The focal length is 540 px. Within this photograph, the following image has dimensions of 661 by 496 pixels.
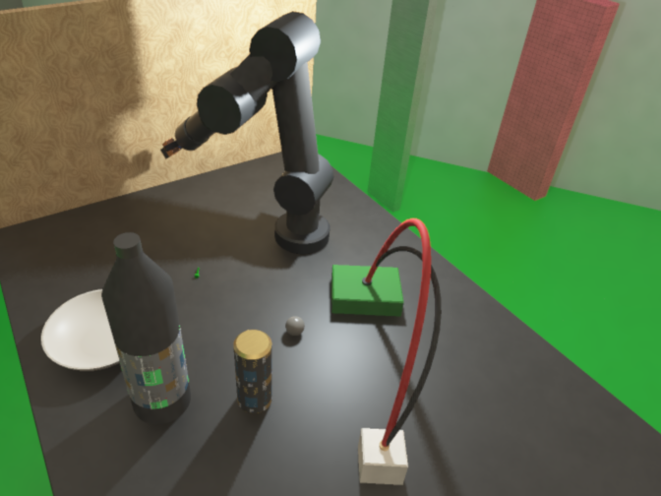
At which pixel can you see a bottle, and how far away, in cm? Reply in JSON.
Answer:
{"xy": [147, 333], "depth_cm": 65.1}

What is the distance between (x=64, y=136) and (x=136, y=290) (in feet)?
2.012

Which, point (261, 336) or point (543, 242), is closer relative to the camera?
point (261, 336)

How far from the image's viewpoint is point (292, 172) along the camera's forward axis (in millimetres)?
998

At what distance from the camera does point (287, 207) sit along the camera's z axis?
1039mm

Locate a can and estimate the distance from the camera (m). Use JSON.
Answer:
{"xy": [253, 370], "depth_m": 0.732}

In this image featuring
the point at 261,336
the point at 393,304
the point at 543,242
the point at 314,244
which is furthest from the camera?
the point at 543,242

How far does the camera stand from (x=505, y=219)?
2688mm

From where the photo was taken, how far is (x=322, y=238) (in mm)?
1088

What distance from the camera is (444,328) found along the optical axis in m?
0.966

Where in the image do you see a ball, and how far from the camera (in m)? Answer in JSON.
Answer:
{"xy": [294, 326], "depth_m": 0.904}

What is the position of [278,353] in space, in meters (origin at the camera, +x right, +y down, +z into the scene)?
(-0.087, 0.176, 0.892)

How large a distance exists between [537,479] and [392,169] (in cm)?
193.1

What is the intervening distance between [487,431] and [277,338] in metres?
0.356

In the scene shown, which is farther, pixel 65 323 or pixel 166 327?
pixel 65 323

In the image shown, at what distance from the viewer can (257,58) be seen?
2.871ft

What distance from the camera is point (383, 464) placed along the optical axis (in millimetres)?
703

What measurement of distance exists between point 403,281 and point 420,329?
0.379 m

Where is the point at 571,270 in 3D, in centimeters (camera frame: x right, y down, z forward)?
(104.2, 9.6, 242.5)

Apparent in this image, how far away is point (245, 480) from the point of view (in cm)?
72.0
